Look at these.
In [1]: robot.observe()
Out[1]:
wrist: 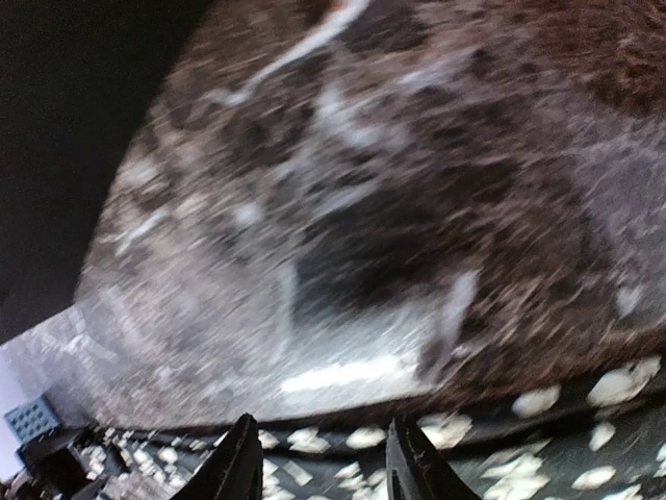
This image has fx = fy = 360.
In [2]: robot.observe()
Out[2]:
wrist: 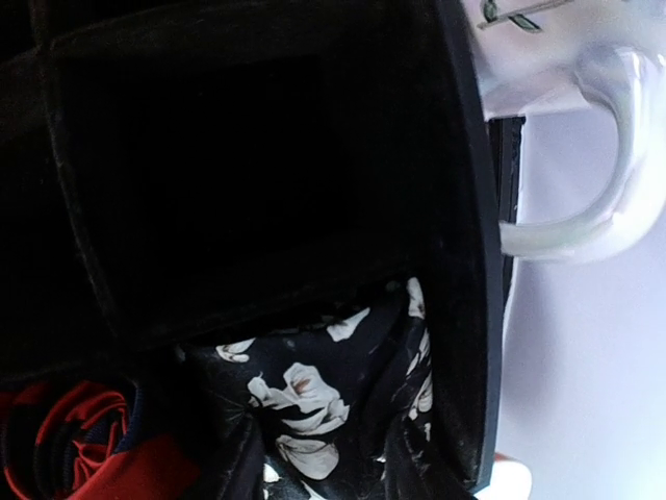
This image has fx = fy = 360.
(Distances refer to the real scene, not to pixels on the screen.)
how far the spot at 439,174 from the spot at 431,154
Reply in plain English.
The actual distance between the spot at 439,174 and the spot at 431,154 is close to 0.5 centimetres.
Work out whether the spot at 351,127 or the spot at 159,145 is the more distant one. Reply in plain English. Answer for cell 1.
Seen from the camera, of the spot at 351,127 and the spot at 159,145 the further one is the spot at 159,145.
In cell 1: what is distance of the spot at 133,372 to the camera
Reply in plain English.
The depth of the spot at 133,372 is 19.1 centimetres.
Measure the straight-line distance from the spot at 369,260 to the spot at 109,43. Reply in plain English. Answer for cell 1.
In the real scene, the spot at 369,260 and the spot at 109,43 are separated by 9.2 centimetres, point to point.
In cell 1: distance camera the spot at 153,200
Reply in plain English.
Along the camera's viewing axis, the spot at 153,200 is 12.6 centimetres out.
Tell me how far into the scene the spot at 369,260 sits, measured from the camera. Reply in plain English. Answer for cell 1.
The spot at 369,260 appears at a camera distance of 9.6 centimetres.
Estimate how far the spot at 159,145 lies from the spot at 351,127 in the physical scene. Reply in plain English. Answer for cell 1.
The spot at 351,127 and the spot at 159,145 sit about 7.3 centimetres from each other.
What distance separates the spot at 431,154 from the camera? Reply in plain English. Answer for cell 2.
The spot at 431,154 sits 7.8 centimetres from the camera.
